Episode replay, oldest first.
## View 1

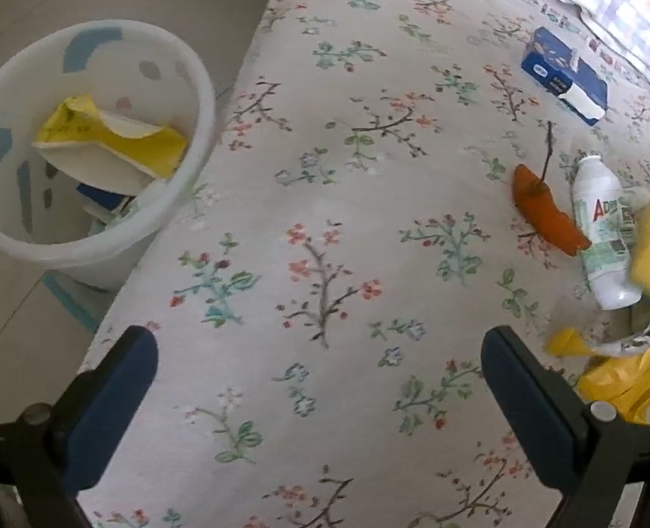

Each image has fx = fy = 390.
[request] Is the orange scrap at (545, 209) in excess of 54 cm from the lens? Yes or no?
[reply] No
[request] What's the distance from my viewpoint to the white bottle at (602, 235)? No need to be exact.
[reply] Roughly 22 cm
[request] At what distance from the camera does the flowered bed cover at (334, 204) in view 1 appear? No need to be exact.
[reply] Roughly 20 cm
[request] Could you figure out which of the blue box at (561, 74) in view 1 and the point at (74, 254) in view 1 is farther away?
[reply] The blue box at (561, 74) in view 1
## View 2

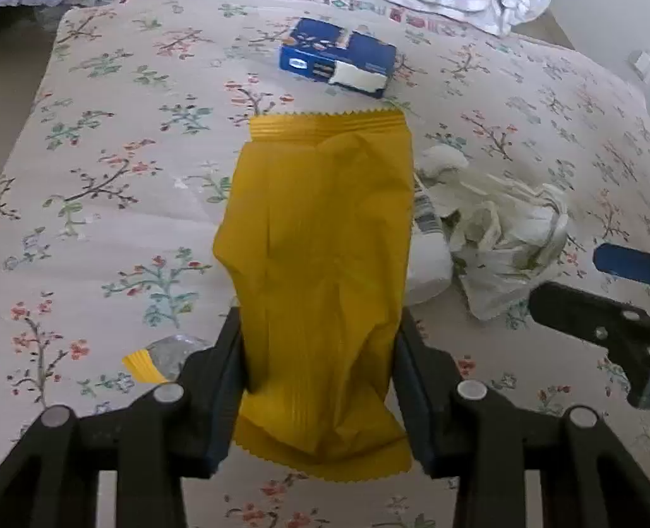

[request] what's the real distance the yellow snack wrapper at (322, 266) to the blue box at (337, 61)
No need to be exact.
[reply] Roughly 23 cm
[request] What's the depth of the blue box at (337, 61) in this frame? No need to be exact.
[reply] Roughly 27 cm
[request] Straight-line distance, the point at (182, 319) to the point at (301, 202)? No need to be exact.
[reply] Roughly 11 cm
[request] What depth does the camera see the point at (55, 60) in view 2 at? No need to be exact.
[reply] Roughly 26 cm
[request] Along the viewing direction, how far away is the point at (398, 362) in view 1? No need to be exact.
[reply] Roughly 18 cm
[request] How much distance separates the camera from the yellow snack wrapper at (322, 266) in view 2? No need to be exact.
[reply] Roughly 11 cm
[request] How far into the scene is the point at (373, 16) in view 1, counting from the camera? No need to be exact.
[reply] Roughly 26 cm
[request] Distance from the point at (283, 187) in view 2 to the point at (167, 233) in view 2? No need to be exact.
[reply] Roughly 12 cm
